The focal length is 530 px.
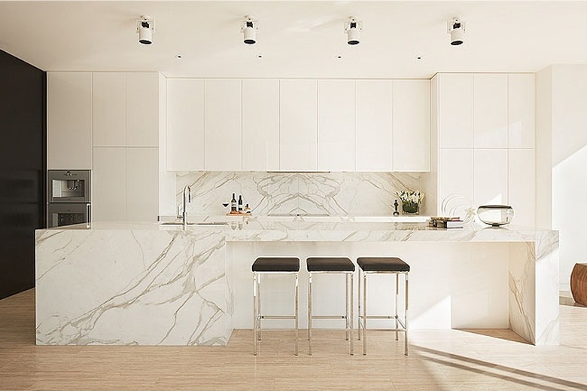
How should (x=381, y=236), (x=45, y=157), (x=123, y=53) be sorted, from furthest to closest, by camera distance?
1. (x=45, y=157)
2. (x=123, y=53)
3. (x=381, y=236)

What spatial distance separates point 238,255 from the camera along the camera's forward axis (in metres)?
4.30

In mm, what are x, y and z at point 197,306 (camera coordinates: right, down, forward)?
(-721, 831, 4020)

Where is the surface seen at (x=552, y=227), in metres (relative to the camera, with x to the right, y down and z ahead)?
(2.91, 0.36, 6.03)

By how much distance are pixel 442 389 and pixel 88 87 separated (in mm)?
5114

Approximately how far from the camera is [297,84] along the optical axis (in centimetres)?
650

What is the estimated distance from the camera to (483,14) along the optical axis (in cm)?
424

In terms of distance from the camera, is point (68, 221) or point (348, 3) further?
point (68, 221)

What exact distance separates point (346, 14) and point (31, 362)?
3434mm

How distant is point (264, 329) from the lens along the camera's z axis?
4301 mm

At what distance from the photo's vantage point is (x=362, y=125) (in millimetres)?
6527

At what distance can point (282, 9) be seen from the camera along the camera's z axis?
164 inches

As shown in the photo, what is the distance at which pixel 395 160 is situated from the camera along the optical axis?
21.5 feet

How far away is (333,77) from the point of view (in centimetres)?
648

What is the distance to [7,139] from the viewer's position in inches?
225

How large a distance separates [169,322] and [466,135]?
4.07m

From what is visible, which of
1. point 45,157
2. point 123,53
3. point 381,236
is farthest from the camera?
point 45,157

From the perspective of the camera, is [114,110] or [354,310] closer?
[354,310]

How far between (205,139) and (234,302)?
271cm

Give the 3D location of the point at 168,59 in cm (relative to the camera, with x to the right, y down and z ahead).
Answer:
(-133, -144, 570)

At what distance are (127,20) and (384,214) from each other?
393 centimetres

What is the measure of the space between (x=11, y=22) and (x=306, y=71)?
301cm
